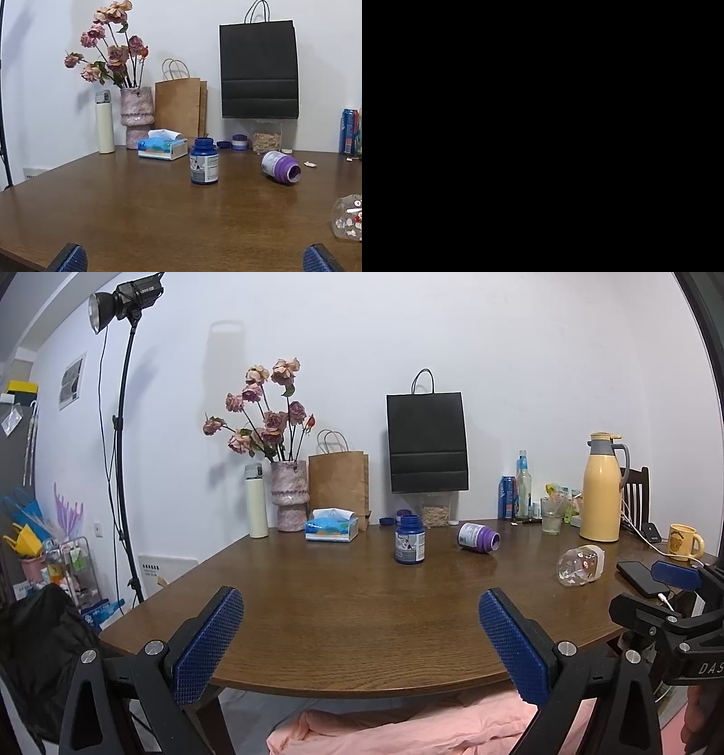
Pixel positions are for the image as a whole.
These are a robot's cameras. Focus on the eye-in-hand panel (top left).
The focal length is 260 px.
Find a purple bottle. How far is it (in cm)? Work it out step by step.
Pixel: (281, 168)
Opposite edges: (276, 181), (285, 154)
Size in the image = sqrt((285 - 276)^2 + (181 - 154)^2) = 28 px
Actual size: about 6.4 cm
Distance = focal length * actual size / size in the image = 260 * 6.4 / 28 = 59.4 cm
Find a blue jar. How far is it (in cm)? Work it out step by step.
Pixel: (203, 161)
Opposite edges: (190, 160), (218, 160)
Size in the image = 218 - 190 = 28 px
Actual size: about 6.2 cm
Distance = focal length * actual size / size in the image = 260 * 6.2 / 28 = 57.6 cm
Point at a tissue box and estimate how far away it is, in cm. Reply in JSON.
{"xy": [162, 144], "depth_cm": 78.9}
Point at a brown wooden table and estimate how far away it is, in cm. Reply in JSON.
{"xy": [199, 244], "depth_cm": 34.1}
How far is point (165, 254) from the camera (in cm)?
31.8
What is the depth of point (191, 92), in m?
0.89
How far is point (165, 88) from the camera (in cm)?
94.5
